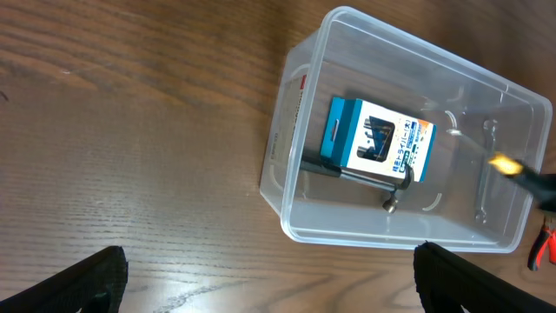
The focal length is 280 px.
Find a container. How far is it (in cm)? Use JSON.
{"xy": [360, 60], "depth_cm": 31.4}
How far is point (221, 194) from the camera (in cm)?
29.3
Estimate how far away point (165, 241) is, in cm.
27.8
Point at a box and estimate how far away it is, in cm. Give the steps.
Location: (377, 139)
Opposite edges: (370, 172), (386, 109)
Size in pixels = sqrt((386 - 370)^2 + (172 - 109)^2) = 65 px
True size: about 7.4 cm
Depth = focal length * true size / size in pixels = 280 * 7.4 / 65 = 31.9 cm
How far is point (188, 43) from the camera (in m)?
0.26
